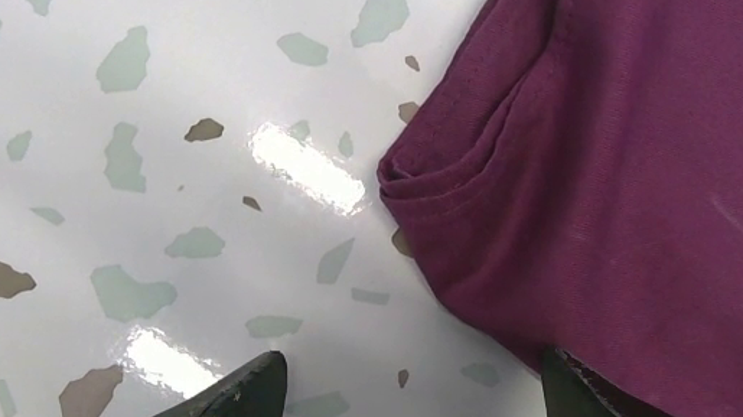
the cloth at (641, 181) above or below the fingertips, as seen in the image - above
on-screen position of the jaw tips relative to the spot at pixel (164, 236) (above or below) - below
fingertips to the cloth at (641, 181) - 8.3 cm
